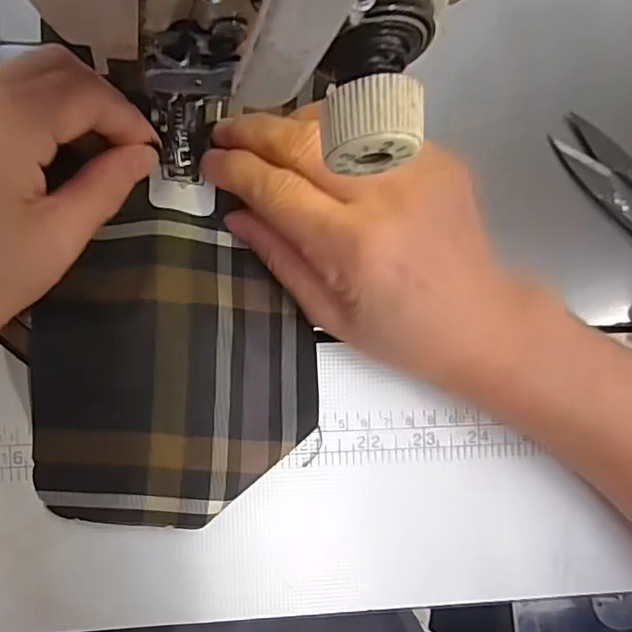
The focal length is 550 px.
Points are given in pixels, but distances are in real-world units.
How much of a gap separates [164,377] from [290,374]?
5.3 centimetres

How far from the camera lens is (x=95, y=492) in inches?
7.99

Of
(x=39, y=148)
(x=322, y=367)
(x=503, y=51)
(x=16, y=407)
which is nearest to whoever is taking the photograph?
(x=39, y=148)

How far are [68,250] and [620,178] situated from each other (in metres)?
0.241

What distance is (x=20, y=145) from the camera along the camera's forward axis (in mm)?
162

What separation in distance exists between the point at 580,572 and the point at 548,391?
100mm

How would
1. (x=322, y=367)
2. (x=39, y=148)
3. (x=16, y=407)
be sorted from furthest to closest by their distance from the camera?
(x=322, y=367)
(x=16, y=407)
(x=39, y=148)

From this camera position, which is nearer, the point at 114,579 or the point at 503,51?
the point at 114,579

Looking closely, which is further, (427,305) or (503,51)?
(503,51)

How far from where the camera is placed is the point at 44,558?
0.192 meters

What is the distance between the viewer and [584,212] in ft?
0.959

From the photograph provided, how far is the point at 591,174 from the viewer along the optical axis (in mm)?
290

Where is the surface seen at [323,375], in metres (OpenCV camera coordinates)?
(0.001, 0.027, 0.242)

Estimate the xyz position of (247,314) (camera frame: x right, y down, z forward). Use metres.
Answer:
(-0.030, 0.000, 0.233)

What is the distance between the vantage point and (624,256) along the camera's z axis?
293mm

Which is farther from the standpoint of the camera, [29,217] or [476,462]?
[476,462]

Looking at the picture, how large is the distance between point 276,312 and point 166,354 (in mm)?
50

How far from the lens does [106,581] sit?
0.657ft

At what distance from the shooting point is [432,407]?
256 mm

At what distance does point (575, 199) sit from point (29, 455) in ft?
0.864

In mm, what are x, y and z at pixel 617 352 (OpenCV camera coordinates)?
(112, 18, 247)

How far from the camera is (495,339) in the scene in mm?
225

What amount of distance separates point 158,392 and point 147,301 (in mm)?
37
